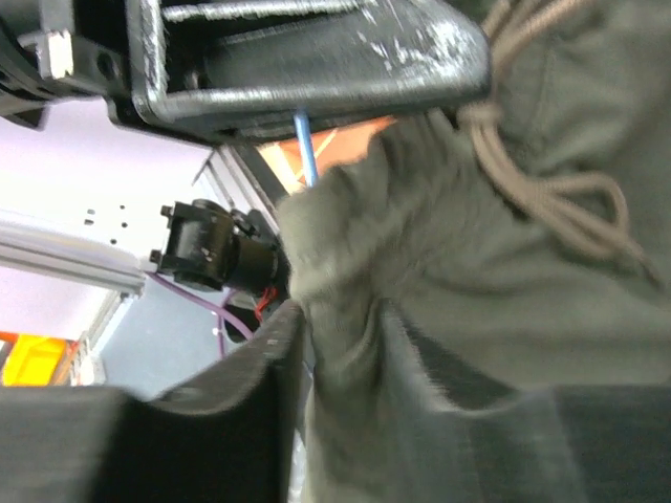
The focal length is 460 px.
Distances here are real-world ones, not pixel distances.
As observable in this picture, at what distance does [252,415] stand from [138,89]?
0.094m

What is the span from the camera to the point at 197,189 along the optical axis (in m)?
0.775

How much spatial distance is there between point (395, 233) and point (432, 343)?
54 mm

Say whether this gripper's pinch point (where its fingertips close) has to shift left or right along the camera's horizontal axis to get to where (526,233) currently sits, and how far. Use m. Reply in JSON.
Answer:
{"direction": "right", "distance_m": 0.076}

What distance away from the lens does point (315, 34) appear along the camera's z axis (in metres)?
0.119

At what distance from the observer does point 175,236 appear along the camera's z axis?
1.497 ft

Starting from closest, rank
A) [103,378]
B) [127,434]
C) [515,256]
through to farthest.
1. [127,434]
2. [515,256]
3. [103,378]

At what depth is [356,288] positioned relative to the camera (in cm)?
13.3

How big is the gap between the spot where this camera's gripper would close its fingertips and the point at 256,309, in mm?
423

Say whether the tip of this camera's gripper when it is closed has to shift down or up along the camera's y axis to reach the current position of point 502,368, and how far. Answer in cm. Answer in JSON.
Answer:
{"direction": "down", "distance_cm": 2.8}

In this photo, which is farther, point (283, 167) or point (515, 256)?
point (283, 167)

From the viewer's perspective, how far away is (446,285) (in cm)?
17.5

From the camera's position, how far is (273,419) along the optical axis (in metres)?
0.076

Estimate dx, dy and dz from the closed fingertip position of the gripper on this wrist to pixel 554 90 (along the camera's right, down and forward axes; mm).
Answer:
(93, -88, 47)

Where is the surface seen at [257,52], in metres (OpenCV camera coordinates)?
(-0.021, -0.054, 0.124)

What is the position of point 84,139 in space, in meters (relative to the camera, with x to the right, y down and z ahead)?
(-0.363, -0.162, 0.667)

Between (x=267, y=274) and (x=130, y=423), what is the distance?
50.9 centimetres

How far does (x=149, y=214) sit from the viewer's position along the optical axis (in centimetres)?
45.3

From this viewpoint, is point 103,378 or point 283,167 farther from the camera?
point 103,378

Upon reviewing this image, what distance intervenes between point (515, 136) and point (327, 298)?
12.3 centimetres

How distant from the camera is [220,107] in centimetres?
12.1

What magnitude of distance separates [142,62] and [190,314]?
0.603m

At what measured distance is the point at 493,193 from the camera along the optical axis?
18.2cm

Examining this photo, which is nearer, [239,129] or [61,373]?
[239,129]

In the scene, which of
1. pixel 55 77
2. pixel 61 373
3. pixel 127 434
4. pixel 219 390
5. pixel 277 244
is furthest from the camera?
pixel 61 373

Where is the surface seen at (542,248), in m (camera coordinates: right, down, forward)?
(0.086, -0.001, 0.187)

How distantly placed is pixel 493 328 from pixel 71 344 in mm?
1169
